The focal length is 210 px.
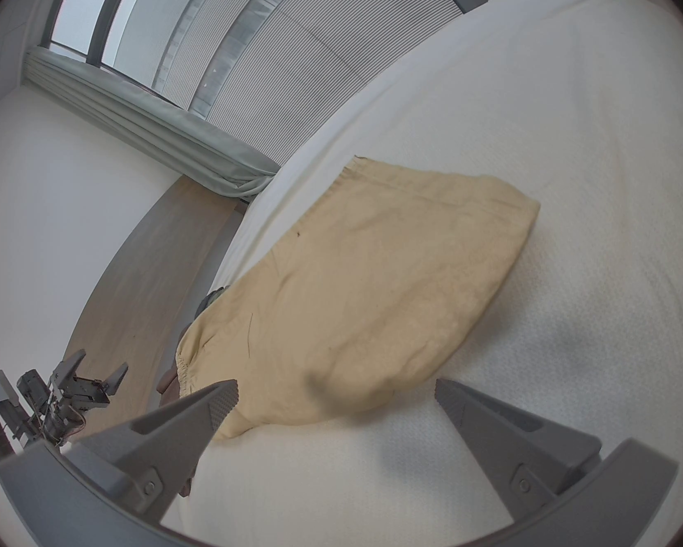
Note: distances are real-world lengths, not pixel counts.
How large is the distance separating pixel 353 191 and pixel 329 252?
86mm

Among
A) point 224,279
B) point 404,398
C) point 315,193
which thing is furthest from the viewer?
point 224,279

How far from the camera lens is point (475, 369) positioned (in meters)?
0.081

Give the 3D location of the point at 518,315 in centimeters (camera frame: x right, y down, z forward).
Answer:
(7.8, 1.8, 7.7)

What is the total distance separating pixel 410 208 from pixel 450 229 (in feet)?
0.158

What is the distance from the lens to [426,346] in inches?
3.68

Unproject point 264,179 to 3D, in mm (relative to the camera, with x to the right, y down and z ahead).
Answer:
(-439, -539, 1127)

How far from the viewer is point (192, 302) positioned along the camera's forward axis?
2.738ft

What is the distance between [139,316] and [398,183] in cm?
102.4

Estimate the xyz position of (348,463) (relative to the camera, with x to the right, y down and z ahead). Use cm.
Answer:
(0.5, 10.9, 9.7)

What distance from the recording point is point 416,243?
12.6cm

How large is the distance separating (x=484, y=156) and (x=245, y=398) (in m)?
0.289

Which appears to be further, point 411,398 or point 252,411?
point 252,411

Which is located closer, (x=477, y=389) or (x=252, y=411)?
(x=477, y=389)

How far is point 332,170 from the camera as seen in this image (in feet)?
1.183

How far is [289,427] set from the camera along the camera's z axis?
0.145 metres

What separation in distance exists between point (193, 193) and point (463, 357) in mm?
1386

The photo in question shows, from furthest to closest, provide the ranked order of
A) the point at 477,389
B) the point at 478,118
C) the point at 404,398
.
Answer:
the point at 478,118 → the point at 404,398 → the point at 477,389

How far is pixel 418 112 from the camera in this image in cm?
23.4

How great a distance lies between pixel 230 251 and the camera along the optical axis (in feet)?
2.958

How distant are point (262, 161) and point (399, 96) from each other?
38.91 inches

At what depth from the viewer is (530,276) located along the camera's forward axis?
0.260ft

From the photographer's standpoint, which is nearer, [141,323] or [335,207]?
[335,207]
